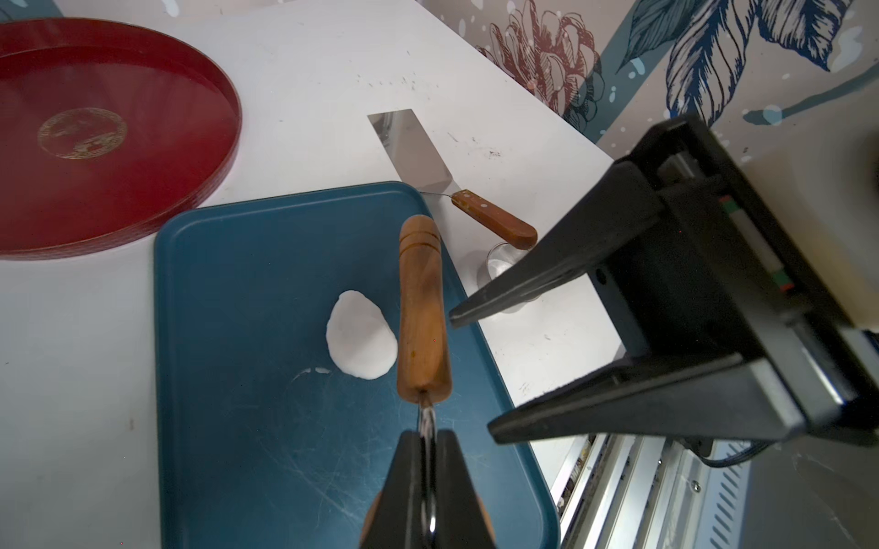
**Question:** Quick one: is the dough seen at x=361, y=340 under 2 cm wide? (yes/no)
**Answer:** no

**Question:** Which has more distance from the camera: the red tray seen at x=229, y=143 or the steel spatula seen at x=414, y=151?
**Answer:** steel spatula

**Question:** How much is the distance from the dough seen at x=361, y=340 to the bench seen at x=308, y=72 in centimeters? Just the number.
**Answer:** 39.2

**Question:** What's the distance to the dough seen at x=361, y=340 from the camera position in centimeters? Just the number.
**Answer:** 27.8

**Question:** Work out how far the bench seen at x=308, y=72 is from the camera's viewpoint. (in centimeters) Just the number.
**Answer:** 45.2

